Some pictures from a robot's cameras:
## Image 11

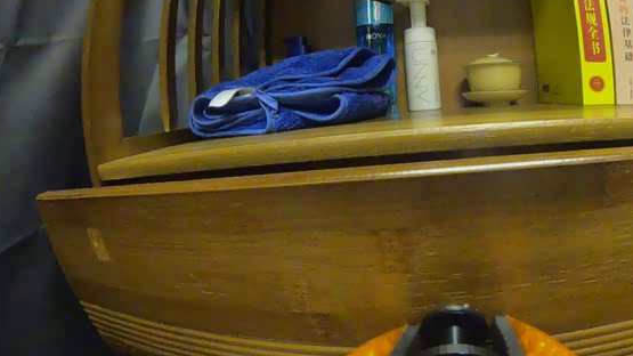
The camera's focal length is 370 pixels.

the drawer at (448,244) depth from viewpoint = 13.4 centimeters
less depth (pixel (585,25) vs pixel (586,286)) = Pixel (586,286)
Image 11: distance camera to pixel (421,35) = 44.8 centimeters
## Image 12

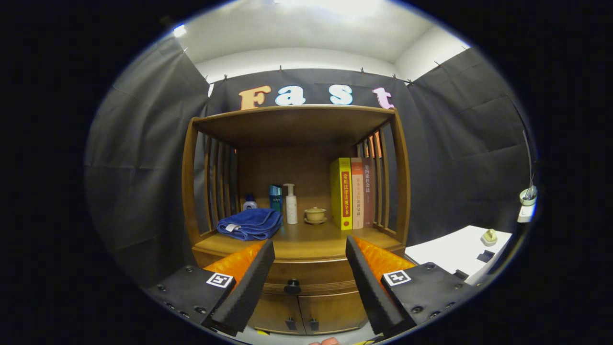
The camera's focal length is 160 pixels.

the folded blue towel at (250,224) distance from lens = 42.1 centimeters
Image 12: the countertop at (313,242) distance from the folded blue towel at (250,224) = 19.4 centimeters
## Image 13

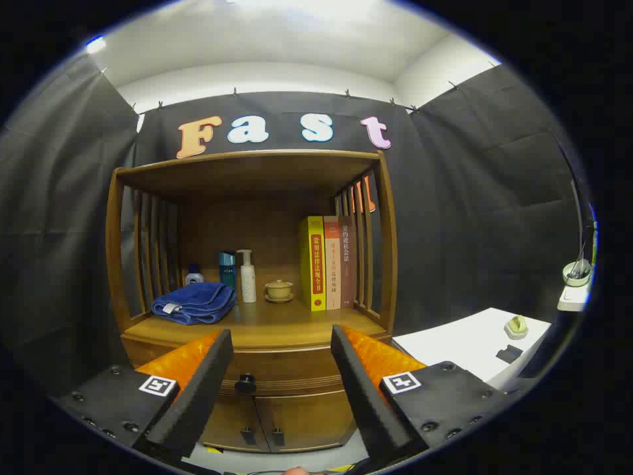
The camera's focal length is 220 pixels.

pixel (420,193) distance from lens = 128.3 centimeters
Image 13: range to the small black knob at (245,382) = 28.3 centimeters
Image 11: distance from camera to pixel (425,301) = 14.2 centimeters
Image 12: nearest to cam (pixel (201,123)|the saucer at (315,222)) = Pixel (201,123)
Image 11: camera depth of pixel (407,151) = 18.8 centimeters
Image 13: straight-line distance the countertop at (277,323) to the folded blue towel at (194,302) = 19.9 centimeters
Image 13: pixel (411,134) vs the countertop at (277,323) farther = Pixel (411,134)
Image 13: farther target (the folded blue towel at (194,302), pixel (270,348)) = The folded blue towel at (194,302)
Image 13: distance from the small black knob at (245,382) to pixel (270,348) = 9.4 centimeters
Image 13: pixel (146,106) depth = 103.7 centimeters
